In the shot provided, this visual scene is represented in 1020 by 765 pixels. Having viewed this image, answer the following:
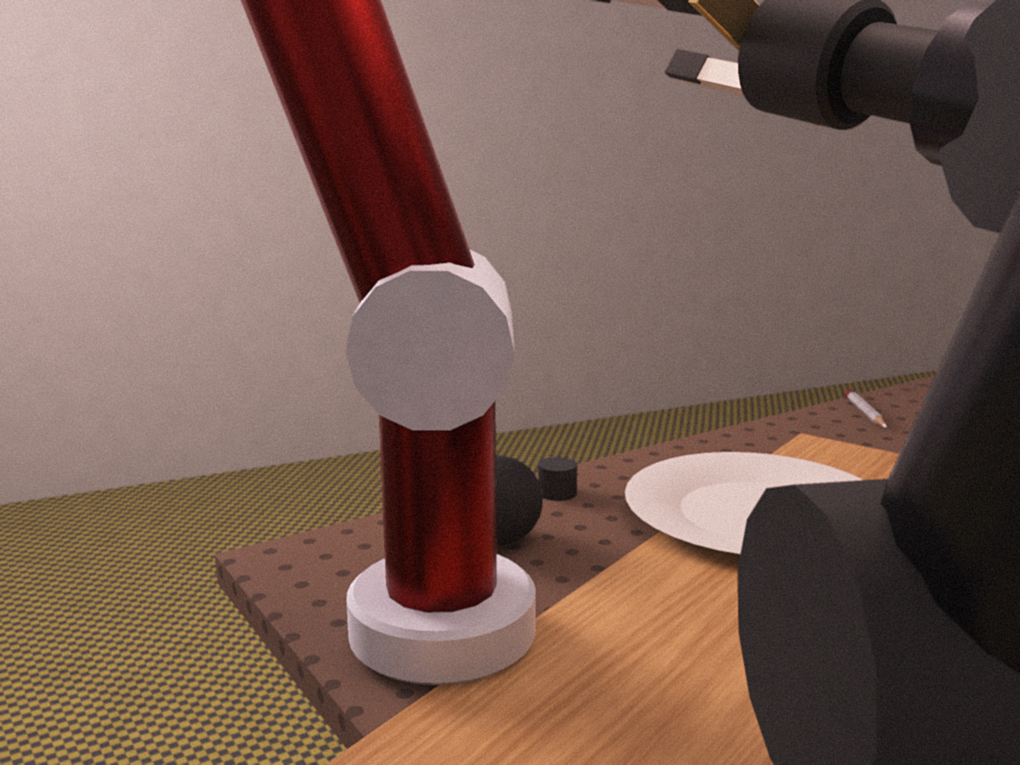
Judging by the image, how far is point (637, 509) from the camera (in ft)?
2.564

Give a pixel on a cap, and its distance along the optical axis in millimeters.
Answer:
(558, 478), 834 millimeters

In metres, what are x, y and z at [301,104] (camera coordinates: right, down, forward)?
(-0.106, -0.142, 0.513)

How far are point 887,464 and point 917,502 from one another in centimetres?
71.3

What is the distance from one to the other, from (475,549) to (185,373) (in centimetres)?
268.2

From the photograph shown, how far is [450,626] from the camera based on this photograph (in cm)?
57.5

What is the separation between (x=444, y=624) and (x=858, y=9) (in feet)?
1.263

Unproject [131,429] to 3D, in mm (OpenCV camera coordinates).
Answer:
(-1150, 143, 3063)

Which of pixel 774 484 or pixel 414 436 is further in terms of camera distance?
pixel 774 484

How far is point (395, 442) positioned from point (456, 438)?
0.035 m

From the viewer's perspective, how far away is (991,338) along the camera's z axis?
0.212m

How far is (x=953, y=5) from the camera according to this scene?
12.634 ft

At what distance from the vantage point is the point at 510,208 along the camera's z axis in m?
3.358

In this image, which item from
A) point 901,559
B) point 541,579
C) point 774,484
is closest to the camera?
point 901,559

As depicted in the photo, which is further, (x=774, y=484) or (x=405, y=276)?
(x=774, y=484)

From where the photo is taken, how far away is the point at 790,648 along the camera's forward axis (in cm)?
28.6

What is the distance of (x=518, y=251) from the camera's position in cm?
341.0

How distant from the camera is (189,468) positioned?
3.165m
